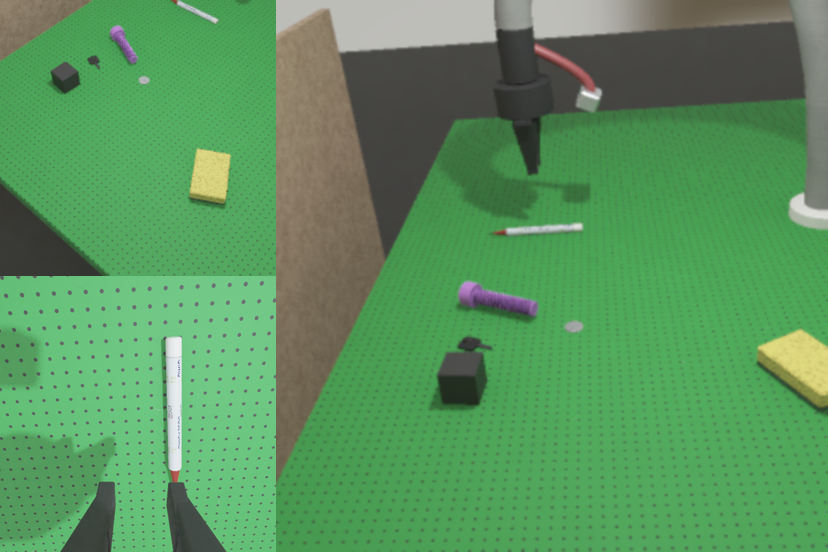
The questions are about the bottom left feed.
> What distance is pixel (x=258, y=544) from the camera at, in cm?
26.2 cm
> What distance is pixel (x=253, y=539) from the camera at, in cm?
25.8 cm
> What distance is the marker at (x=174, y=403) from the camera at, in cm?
18.0 cm
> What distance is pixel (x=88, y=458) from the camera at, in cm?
21.1 cm
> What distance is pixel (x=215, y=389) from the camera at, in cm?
18.8 cm
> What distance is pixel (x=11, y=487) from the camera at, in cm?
22.1 cm
